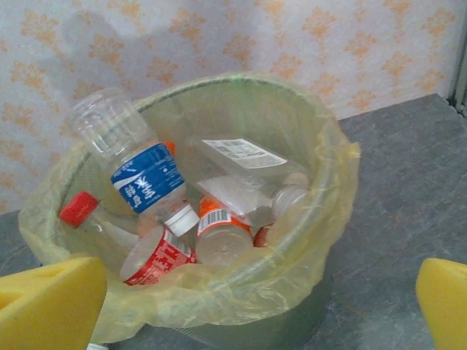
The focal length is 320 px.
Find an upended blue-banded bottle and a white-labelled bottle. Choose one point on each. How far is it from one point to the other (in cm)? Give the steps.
Upended blue-banded bottle: at (125, 147), depth ≈ 29.6 cm
White-labelled bottle: at (223, 238), depth ≈ 30.1 cm
Offset in the image plane ≈ 12.7 cm
Depth offset = 30.1 − 29.6 = 0.5 cm
Total distance = √(offset in the image plane² + depth offset²) = √(12.7² + 0.5²) = 12.7 cm
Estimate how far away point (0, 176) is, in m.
0.664
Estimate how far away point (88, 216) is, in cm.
27.9
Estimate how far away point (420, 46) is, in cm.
59.4
